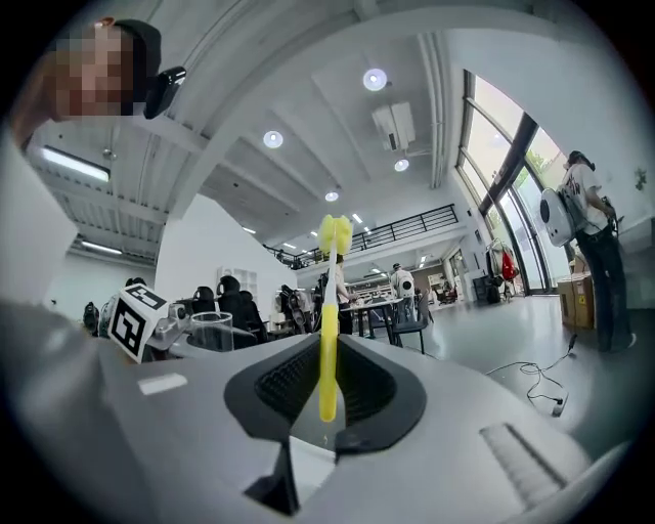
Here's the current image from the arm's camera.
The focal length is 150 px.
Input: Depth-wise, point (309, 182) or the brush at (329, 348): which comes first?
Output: brush at (329, 348)
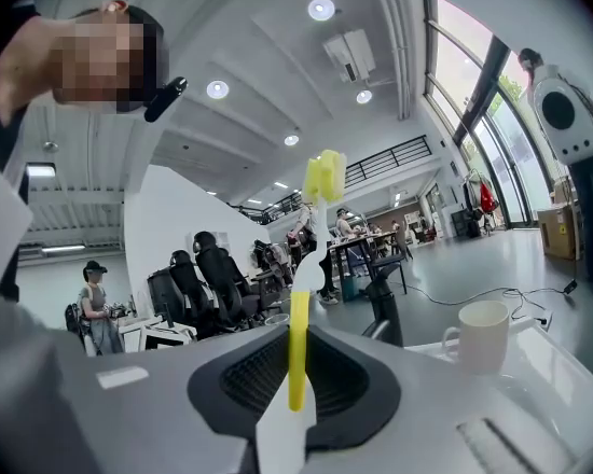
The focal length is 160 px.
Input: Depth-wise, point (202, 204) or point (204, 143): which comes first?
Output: point (202, 204)
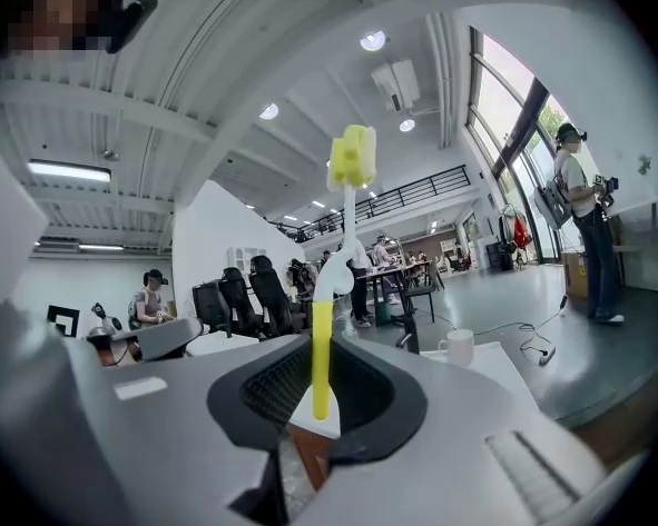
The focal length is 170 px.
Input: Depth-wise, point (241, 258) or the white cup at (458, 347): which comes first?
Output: white cup at (458, 347)
